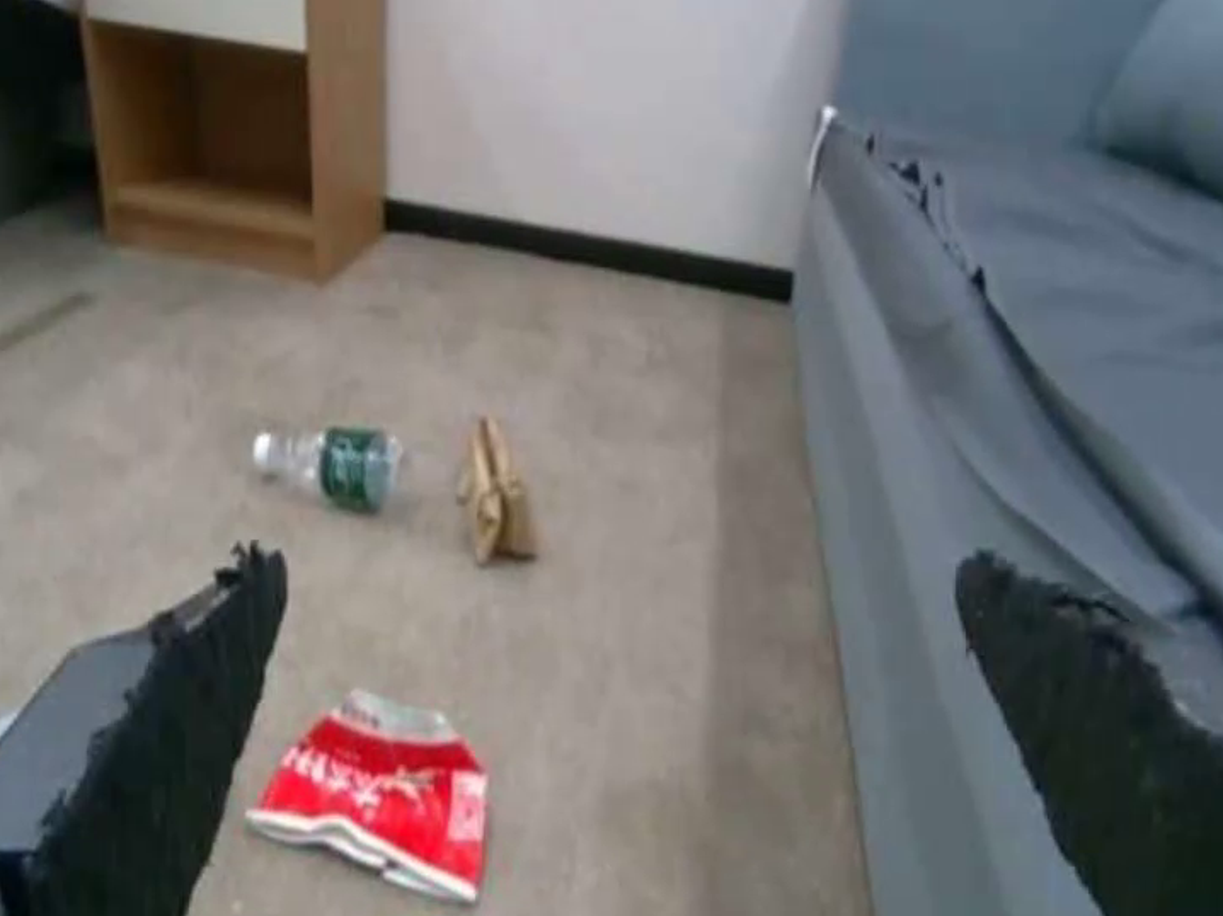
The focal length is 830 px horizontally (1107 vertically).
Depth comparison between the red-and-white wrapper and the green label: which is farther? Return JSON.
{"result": "green label"}
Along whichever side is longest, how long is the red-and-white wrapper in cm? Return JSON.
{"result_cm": 15.4}
